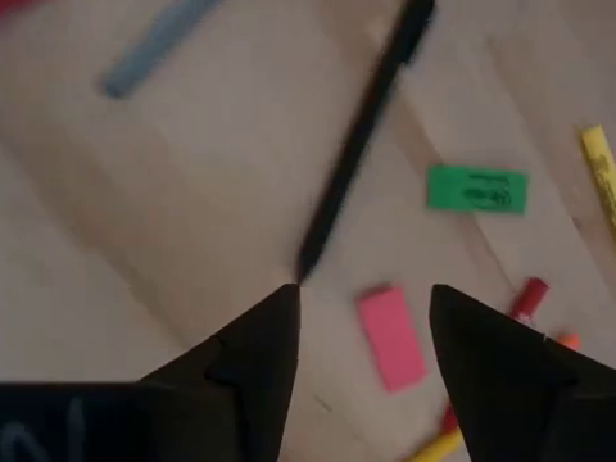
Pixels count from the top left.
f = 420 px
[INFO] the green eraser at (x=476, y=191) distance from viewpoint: 0.185 metres.
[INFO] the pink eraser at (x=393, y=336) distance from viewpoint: 0.183 metres.
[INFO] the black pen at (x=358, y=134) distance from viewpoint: 0.172 metres.
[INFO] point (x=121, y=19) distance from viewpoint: 0.155 metres.
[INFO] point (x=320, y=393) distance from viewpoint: 0.182 metres.
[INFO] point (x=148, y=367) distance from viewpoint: 0.167 metres.
